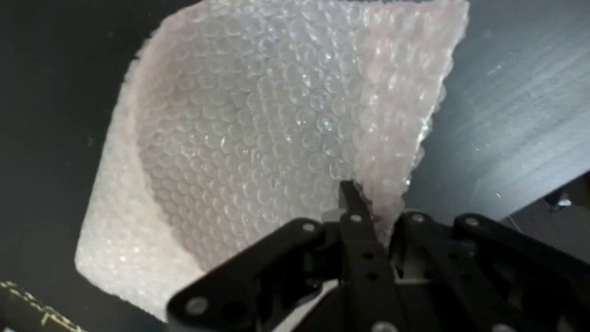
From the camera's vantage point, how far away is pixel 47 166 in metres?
0.264

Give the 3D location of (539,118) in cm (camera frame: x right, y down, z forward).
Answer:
(17.0, -3.4, 23.7)

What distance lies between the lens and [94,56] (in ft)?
0.740

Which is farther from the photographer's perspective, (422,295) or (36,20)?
(36,20)

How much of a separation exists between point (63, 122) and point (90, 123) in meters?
0.020

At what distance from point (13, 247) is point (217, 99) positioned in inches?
10.58

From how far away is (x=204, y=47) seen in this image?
0.177 meters

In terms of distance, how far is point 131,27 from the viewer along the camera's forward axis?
0.217 m

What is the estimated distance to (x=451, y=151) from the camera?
0.250 metres

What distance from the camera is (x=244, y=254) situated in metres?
0.105

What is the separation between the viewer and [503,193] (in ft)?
0.861

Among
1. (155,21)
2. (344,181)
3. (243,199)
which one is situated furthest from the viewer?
(155,21)

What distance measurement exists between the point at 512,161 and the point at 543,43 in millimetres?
83

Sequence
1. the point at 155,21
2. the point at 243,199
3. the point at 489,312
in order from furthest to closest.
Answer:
the point at 155,21, the point at 243,199, the point at 489,312

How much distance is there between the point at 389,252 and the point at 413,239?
0.021 meters

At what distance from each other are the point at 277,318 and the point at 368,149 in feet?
0.265

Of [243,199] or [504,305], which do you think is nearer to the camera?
[504,305]

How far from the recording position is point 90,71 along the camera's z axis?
23.0 centimetres

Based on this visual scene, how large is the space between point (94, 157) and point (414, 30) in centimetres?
24.0

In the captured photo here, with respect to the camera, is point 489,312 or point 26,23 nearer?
point 489,312

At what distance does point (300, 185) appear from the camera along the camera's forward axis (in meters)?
0.179

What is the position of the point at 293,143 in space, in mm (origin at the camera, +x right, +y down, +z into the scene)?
(-2, -12, 177)

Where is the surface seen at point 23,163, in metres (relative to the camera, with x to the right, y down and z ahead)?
(-0.214, -0.003, 0.264)
